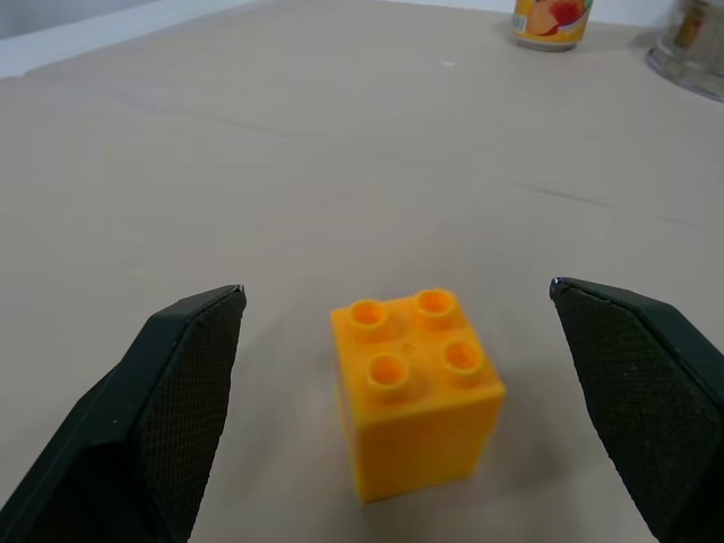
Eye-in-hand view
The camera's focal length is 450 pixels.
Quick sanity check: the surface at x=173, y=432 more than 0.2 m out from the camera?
Nope.

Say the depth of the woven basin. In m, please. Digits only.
Not visible.

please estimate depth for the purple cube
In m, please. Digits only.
Not found.

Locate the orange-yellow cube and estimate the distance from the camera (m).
x=414, y=390, 0.091 m

